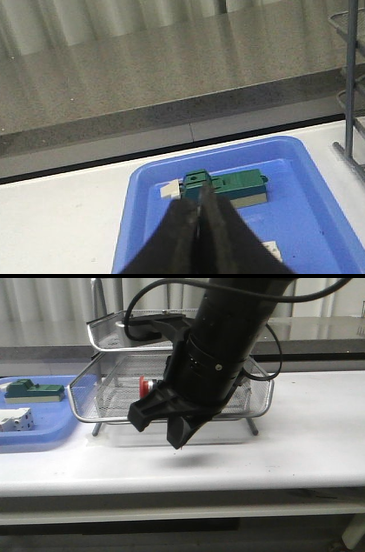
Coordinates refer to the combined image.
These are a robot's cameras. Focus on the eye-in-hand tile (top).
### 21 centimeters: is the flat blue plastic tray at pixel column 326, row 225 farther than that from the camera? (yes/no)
Yes

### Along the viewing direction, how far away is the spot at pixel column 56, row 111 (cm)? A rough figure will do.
79 centimeters

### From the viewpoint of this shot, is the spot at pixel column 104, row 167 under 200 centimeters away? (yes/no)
Yes

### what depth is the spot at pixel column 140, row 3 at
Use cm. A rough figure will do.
126 centimeters

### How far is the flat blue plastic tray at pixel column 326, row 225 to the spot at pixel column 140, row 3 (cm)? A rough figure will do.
97 centimeters

